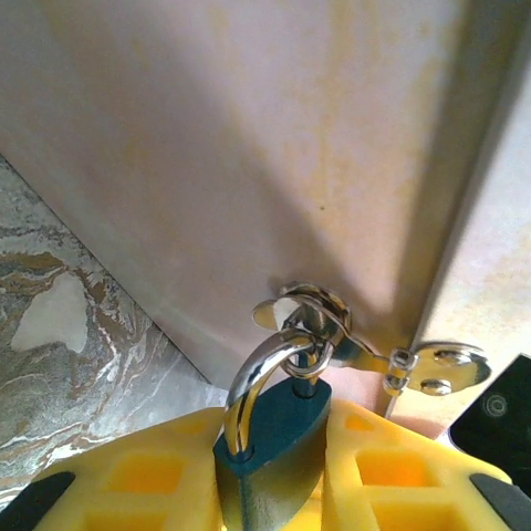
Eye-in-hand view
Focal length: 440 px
end effector centering move for the silver shackle (cm)	0.1 to the right, 2.9 up
TCP aim correction toward the metal hasp seen at (436, 370) (cm)	2.7 to the right, 2.6 up
the metal hasp seen at (436, 370) observed depth (cm)	7.0
the padlock seen at (271, 445) separation from fingertips (cm)	2.4
